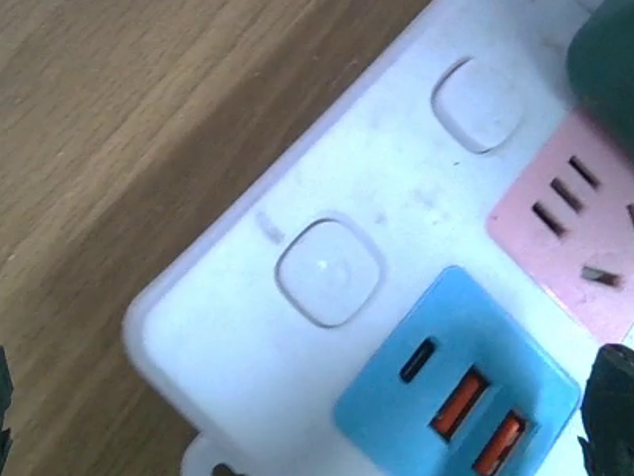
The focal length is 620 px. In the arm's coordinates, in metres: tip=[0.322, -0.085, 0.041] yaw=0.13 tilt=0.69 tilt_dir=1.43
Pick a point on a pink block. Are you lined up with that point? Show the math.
Pink block: at (584, 219)
Where the gripper would land if lowered straight down: (293, 388)
Gap right in the image ~ 0.056 m
Gap up in the image ~ 0.027 m
Image right, in the arm's axes = (cos(yaw), sin(yaw)) = (cos(0.13), sin(0.13)) = (0.992, 0.130)
Image up, in the arm's axes = (-sin(yaw), cos(yaw)) = (-0.130, 0.992)
Move = gap right * image right + gap up * image up = 0.056 * (0.992, 0.130) + 0.027 * (-0.130, 0.992) = (0.052, 0.034) m
Target = tip + move = (0.322, -0.085) + (0.052, 0.034) = (0.374, -0.051) m
Distance to move = sqrt(0.052**2 + 0.034**2) = 0.062 m
Lined up (within 0.02 m)? 0.062 >= 0.02, so no
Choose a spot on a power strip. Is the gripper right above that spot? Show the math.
Power strip: at (257, 333)
Where the gripper would land if lowered straight down: (293, 388)
Gap right in the image ~ -0.005 m
Gap up in the image ~ 0.008 m
Image right, in the arm's axes = (cos(yaw), sin(yaw)) = (cos(0.13), sin(0.13)) = (0.992, 0.130)
Image up, in the arm's axes = (-sin(yaw), cos(yaw)) = (-0.130, 0.992)
Move = gap right * image right + gap up * image up = -0.005 * (0.992, 0.130) + 0.008 * (-0.130, 0.992) = (-0.006, 0.007) m
Target = tip + move = (0.322, -0.085) + (-0.006, 0.007) = (0.316, -0.078) m
Distance to move = sqrt((-0.006)**2 + 0.007**2) = 0.009 m
Lined up (within 0.02 m)? 0.009 < 0.02, so yes
